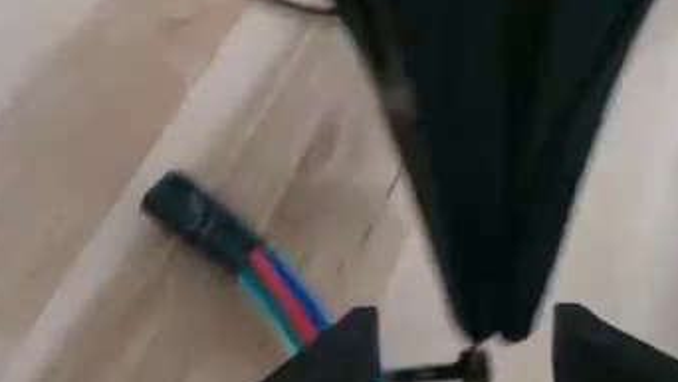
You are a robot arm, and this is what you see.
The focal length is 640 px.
Say the depth of the short black plug at [189, 210].
Roughly 0.202 metres

Checking: how far is the point at [20, 375] from my camera right now?
Roughly 0.178 metres

Estimate how far from the lens the point at [540, 252] is.
Roughly 0.093 metres

What's the distance from my viewpoint to the point at [339, 76]?
Roughly 0.243 metres

What's the as-the-crow-flies distance from the point at [492, 74] to the short black plug at [189, 210]?
Roughly 0.137 metres

Is the point at [671, 266] at a shallower depth than the point at [494, 60]? Reply YES or NO.
NO

How far is the point at [492, 74] from me, looking through this camera?
Roughly 0.084 metres

